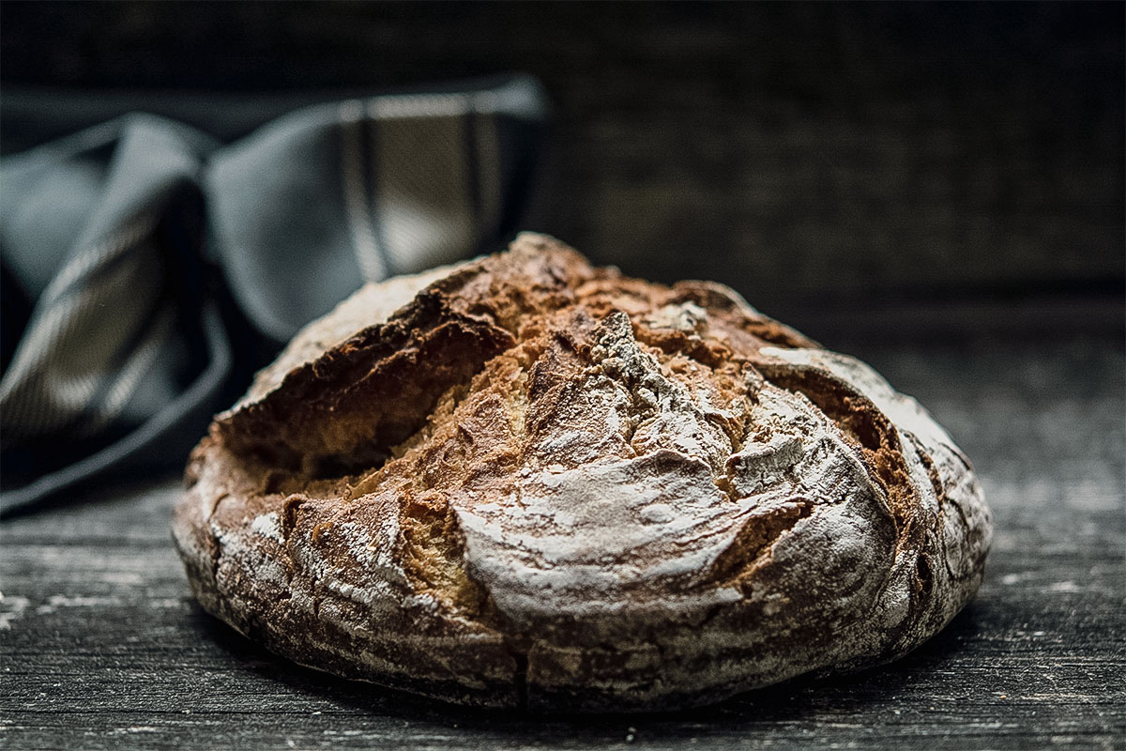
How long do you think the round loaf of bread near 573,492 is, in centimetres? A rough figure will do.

It's 23 centimetres long.

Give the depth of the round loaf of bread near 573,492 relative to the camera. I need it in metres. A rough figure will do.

0.42 metres, roughly.

